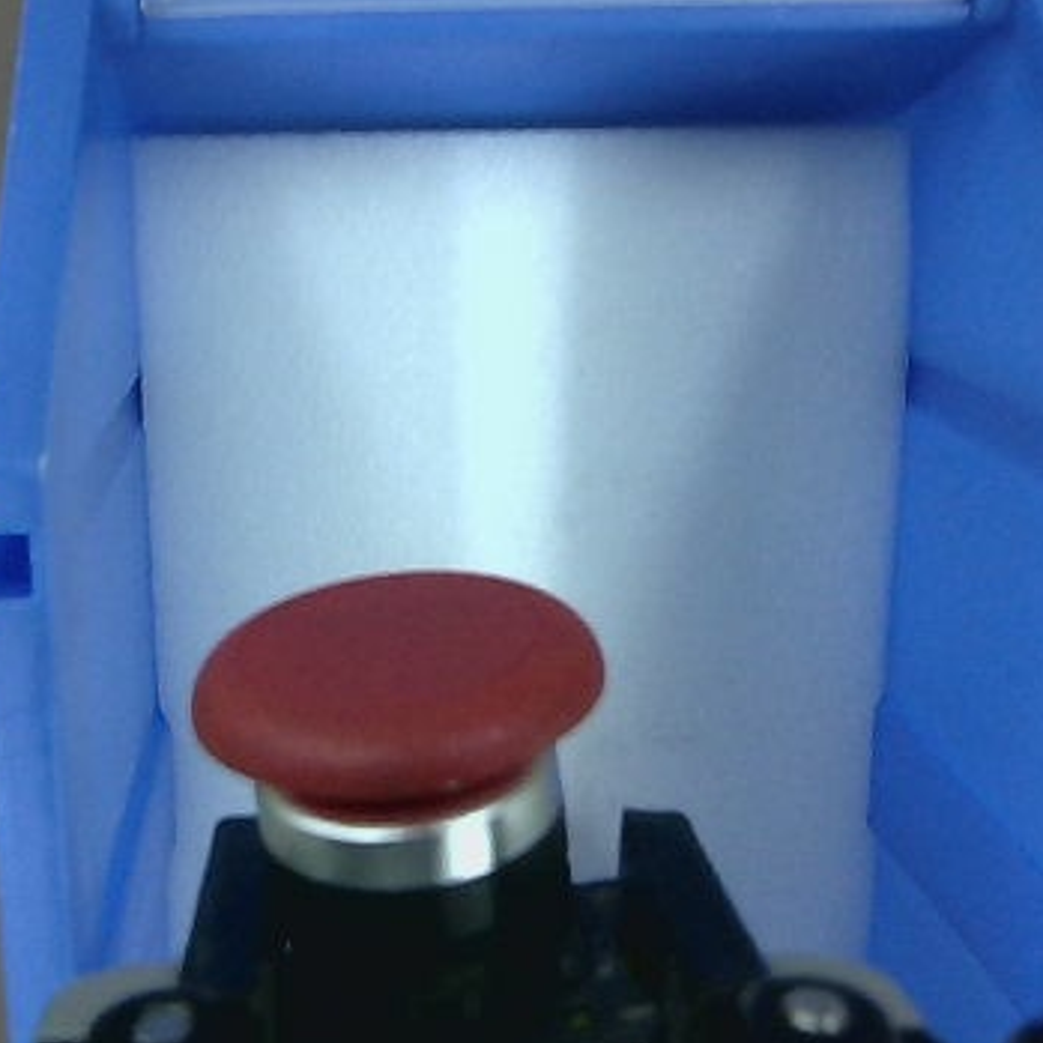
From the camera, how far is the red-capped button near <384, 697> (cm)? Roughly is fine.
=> 14
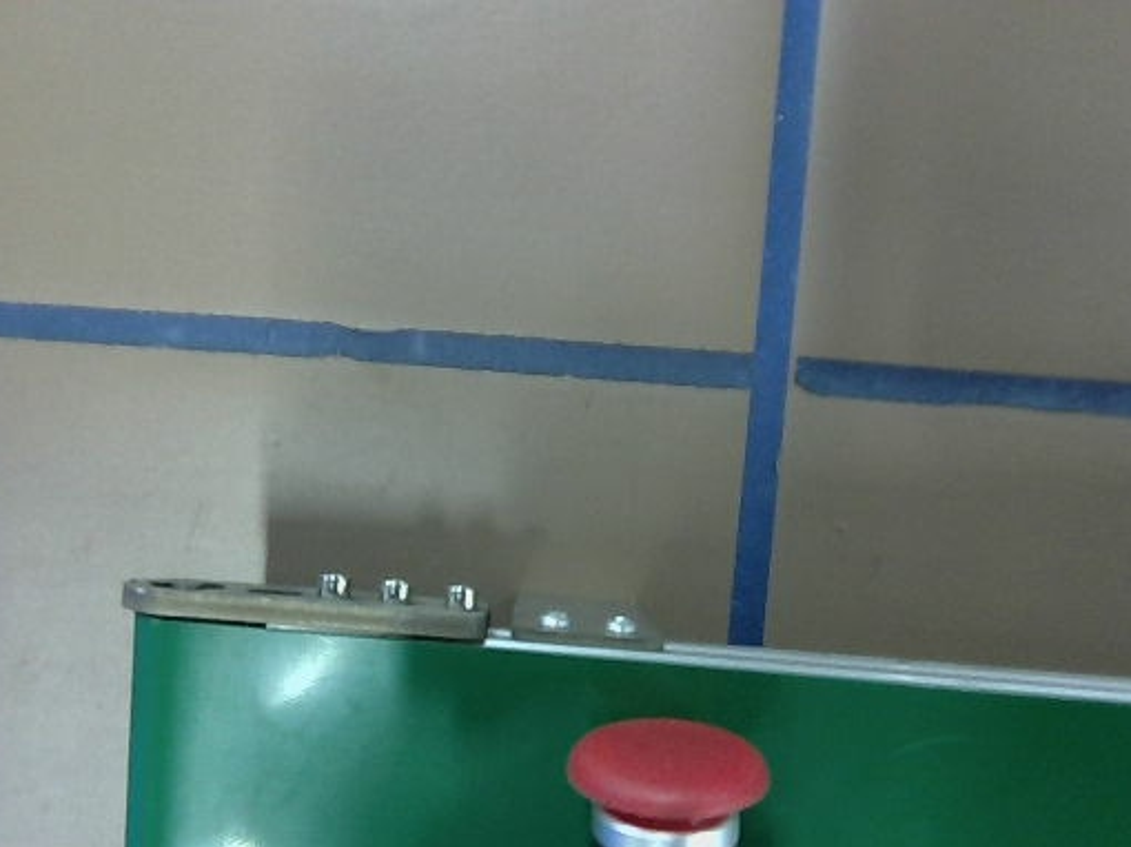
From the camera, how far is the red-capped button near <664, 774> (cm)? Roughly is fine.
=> 22
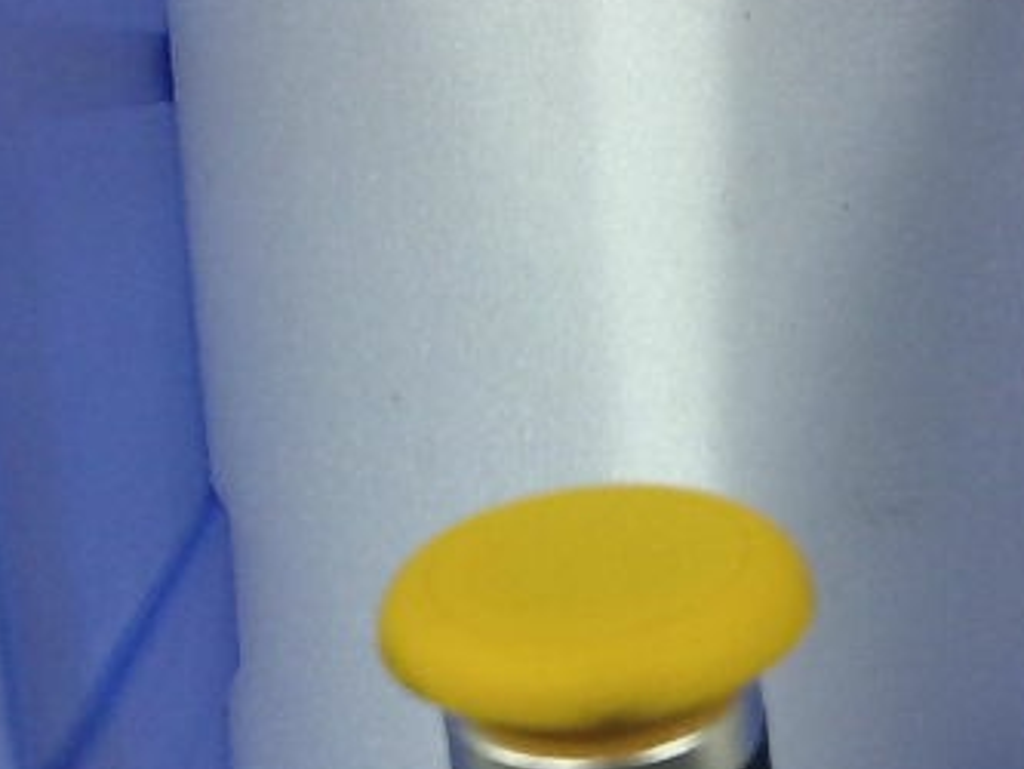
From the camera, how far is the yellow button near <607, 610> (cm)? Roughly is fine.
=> 13
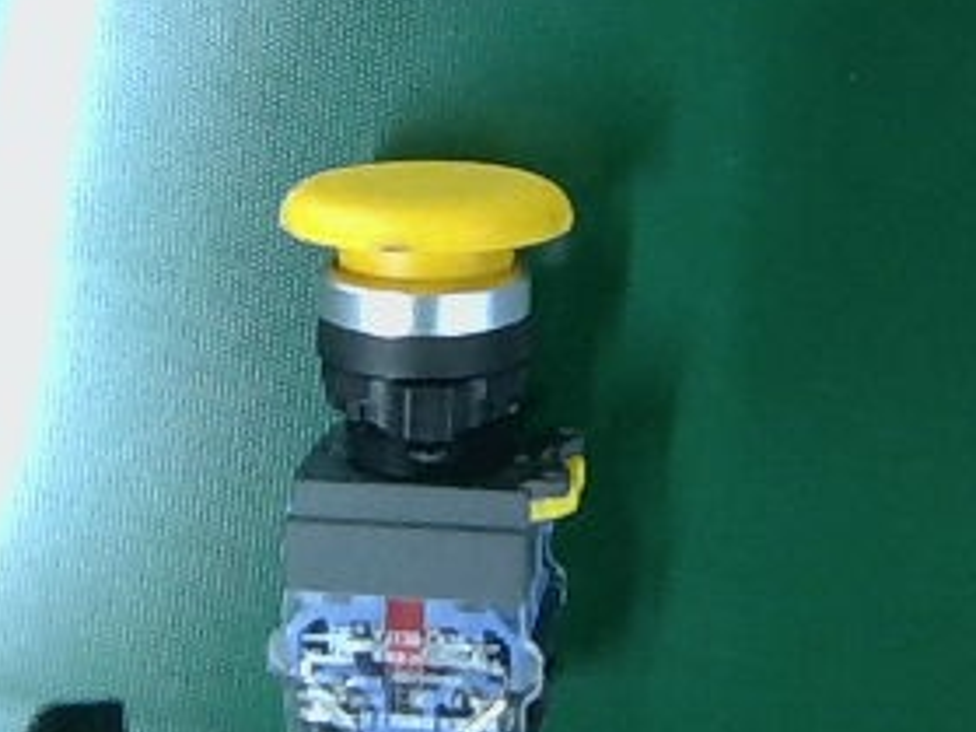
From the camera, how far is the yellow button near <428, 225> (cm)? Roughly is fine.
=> 21
